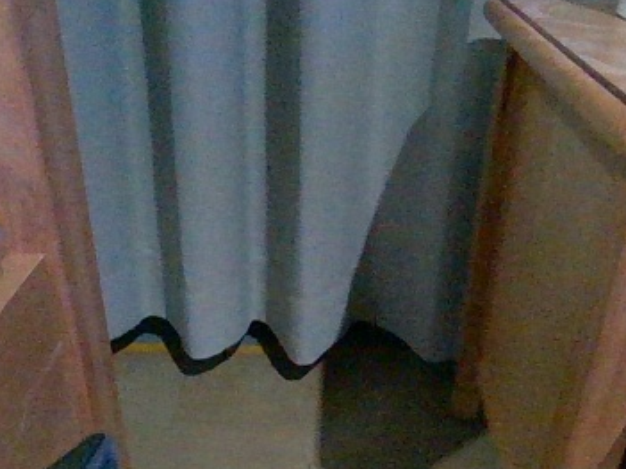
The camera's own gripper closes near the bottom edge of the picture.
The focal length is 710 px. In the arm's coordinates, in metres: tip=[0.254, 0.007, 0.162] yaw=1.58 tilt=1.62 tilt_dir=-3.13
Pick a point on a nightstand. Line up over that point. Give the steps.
Nightstand: at (594, 287)
Spot straight below the gripper: below the picture
Offset right in the picture ~ 0.152 m
Offset up in the picture ~ 0.295 m
Picture right, in the arm's axes = (cos(yaw), sin(yaw)) = (cos(1.58), sin(1.58)) = (-0.009, 1.000)
Picture up, in the arm's axes = (-sin(yaw), cos(yaw)) = (-1.000, -0.009)
Move = offset right * picture right + offset up * picture up = 0.152 * (-0.009, 1.000) + 0.295 * (-1.000, -0.009) = (-0.296, 0.149) m
New position = tip + move = (0.254, 0.007) + (-0.296, 0.149) = (-0.042, 0.156) m
Length of the move = sqrt((-0.296)**2 + 0.149**2) = 0.331 m
Lined up before the move (within 0.02 m)? 0.331 >= 0.02, so no
